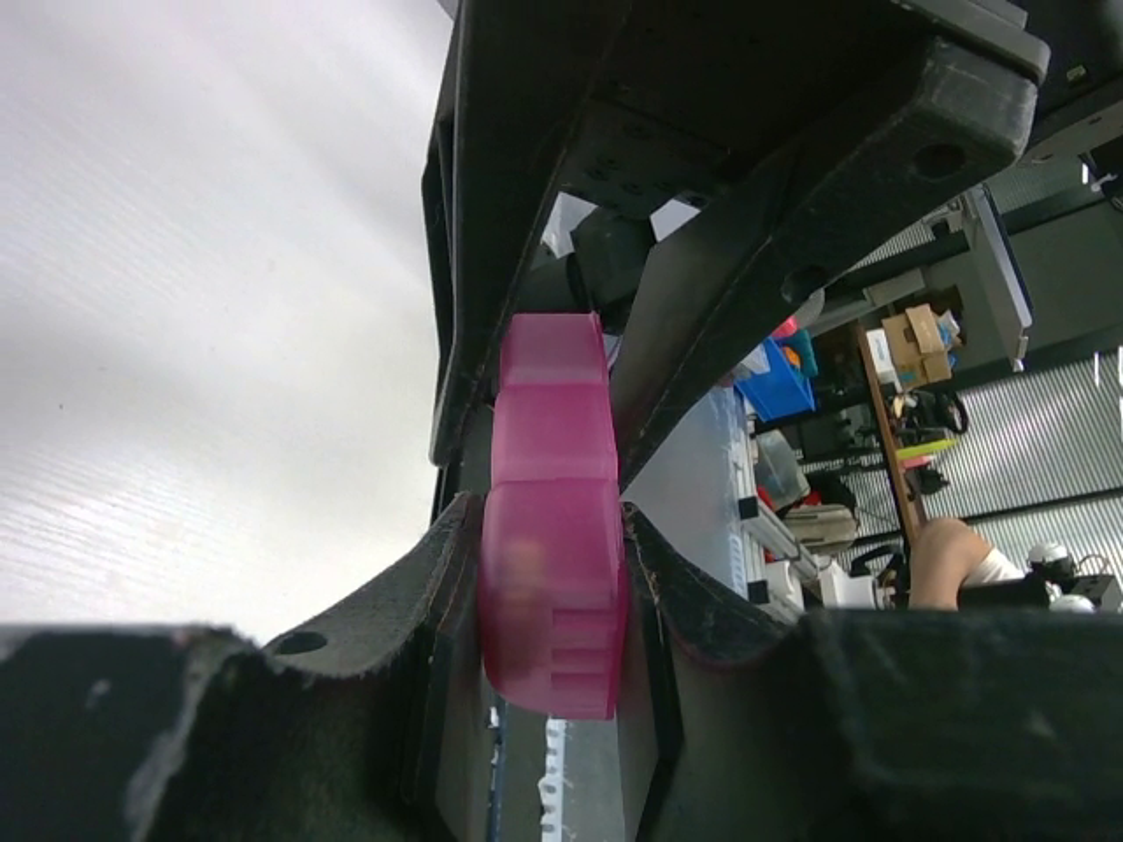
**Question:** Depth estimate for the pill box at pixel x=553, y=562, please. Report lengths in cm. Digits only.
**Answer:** 10.7

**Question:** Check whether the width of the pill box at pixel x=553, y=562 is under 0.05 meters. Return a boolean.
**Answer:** True

